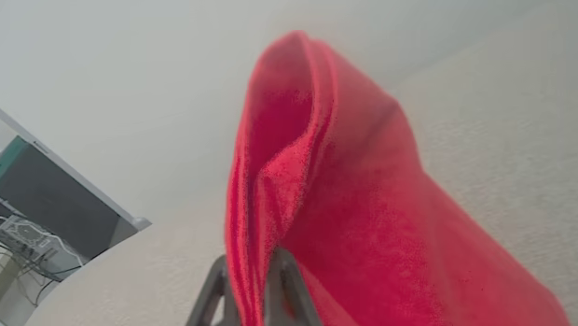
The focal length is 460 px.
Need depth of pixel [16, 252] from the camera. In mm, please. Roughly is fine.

1666 millimetres

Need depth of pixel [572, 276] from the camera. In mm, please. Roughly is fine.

196 millimetres

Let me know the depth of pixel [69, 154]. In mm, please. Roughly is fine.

937 millimetres

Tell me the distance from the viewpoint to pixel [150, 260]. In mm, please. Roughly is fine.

480 millimetres

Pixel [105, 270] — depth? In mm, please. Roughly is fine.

555 millimetres

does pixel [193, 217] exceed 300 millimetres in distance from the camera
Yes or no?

yes

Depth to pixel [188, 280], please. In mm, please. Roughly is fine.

390 millimetres

